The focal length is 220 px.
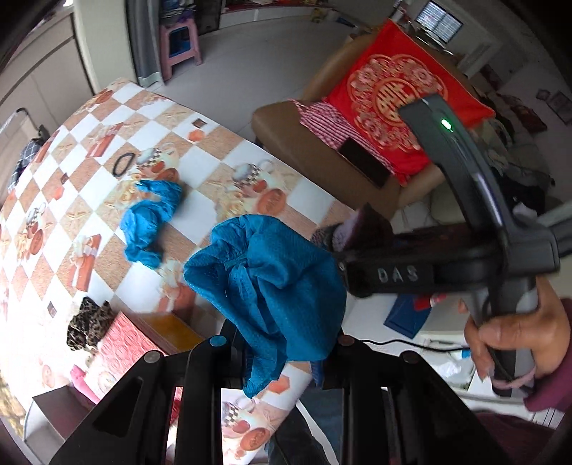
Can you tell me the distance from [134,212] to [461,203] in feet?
1.068

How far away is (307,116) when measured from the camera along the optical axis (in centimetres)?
55.3

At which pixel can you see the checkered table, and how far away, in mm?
(222, 172), 328 mm

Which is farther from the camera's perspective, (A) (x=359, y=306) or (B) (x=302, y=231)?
(A) (x=359, y=306)

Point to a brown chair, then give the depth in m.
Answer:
(322, 157), 0.523 m

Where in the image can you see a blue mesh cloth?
(272, 283)

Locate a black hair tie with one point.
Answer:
(123, 165)

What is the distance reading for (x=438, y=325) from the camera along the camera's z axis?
2.771 ft

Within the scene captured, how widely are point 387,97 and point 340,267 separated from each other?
610 millimetres

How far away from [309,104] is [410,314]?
1.025 m

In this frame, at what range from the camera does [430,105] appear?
2.74 inches

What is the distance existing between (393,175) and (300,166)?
0.291m

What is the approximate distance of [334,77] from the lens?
1.717 ft

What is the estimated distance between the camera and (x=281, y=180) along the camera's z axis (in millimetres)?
347

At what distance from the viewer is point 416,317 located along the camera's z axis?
0.927 m

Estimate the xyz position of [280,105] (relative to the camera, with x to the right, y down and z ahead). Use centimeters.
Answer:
(0.1, -40.5, 55.3)

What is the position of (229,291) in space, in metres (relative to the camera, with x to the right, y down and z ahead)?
(-0.021, 0.020, 0.088)

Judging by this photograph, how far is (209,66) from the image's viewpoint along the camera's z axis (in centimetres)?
114.9

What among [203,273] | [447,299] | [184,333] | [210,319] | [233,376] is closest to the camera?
[233,376]

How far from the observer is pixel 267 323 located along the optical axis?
8.2 cm

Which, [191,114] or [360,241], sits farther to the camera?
[191,114]
